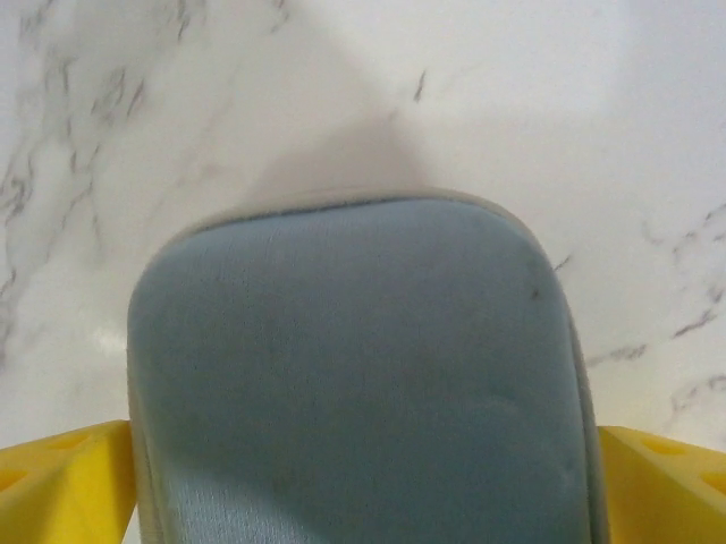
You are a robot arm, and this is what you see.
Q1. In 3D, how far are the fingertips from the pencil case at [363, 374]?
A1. 2.6 cm in a straight line.

